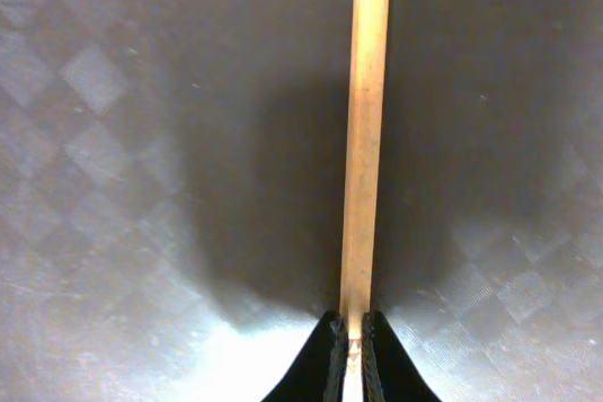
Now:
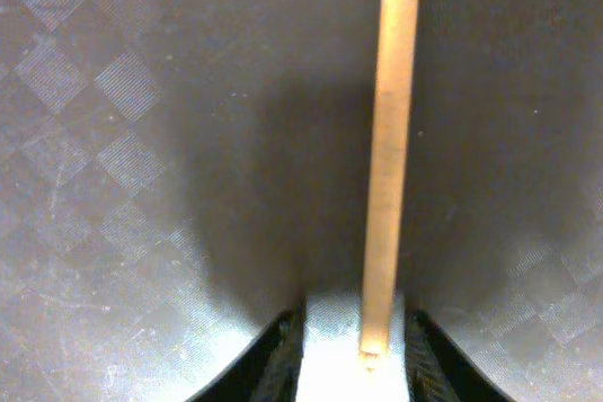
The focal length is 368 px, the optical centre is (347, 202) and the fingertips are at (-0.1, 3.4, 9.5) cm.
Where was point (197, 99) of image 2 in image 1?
[162, 91]
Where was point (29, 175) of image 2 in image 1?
out of view
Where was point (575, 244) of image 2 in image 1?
[528, 225]
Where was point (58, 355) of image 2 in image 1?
[30, 344]
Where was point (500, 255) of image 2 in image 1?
[457, 236]
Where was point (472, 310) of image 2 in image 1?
[433, 290]
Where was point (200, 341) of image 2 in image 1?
[170, 327]
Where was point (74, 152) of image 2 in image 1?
[42, 144]
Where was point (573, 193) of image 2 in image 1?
[523, 176]
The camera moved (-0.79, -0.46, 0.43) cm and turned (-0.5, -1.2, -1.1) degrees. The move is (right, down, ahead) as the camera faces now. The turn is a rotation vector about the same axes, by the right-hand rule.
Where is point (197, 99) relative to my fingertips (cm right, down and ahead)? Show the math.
Match in image 1: (162, 91)
Lens distortion: small
Corrected for the turn = (162, 91) rotated by (0.5, 1.2, 1.1) degrees = (173, 85)
Shift in x = 173 - 197 = -24 px
Pixels from centre = 173 - 347 = -174 px
Depth = (focal length × move right - pixels from centre × move ahead) / shift = (368 × (-0.79) - (-174) × 0.43) / (-24) = (-290.72 - (-74.82)) / (-24) = -215.9 / (-24) = 9.0 cm
Right of the camera = (x - centre x) × depth / focal length = (197 - 347) × 9.0 / 368 = -3.7 cm
Down from the camera = (y - centre y) × depth / focal length = (99 - 202) × 9.0 / 368 = -2.5 cm
From the fingertips = (right, down, depth) - fingertips = (-3.7, -2.5, 9.0) - (-0.1, 3.4, 9.5) = (-3.6, -5.9, -0.5) cm
Between the fingers? no
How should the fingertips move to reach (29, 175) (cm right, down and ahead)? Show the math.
Match in image 1: out of view, so can't triangulate
Estimated depth ≈ 8.8 cm
Right of the camera = (x - centre x) × depth / focal length = (29 - 347) × 8.8 / 368 = -7.6 cm
Down from the camera = (y - centre y) × depth / focal length = (175 - 202) × 8.8 / 368 = -0.6 cm
From the fingertips = (right, down, depth) - fingertips = (-7.6, -0.6, 8.8) - (-0.1, 3.4, 9.5) = (-7.5, -4.0, -0.7) cm
Between the fingers? no
